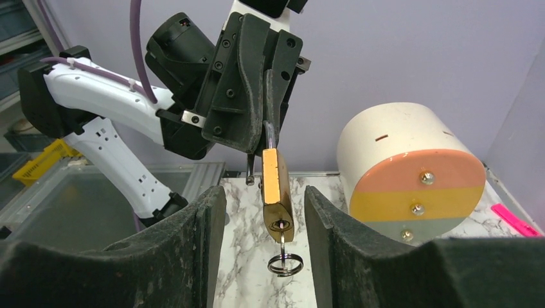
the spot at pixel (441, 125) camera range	50.0 centimeters
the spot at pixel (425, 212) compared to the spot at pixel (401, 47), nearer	the spot at pixel (425, 212)
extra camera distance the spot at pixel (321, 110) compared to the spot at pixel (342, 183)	13.3 centimeters
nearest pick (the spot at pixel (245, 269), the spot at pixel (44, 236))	the spot at pixel (245, 269)
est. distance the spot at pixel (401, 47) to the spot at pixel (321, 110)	22.6 centimeters
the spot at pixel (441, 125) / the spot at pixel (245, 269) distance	47.1 centimeters
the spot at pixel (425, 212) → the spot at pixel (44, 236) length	87.9 centimeters
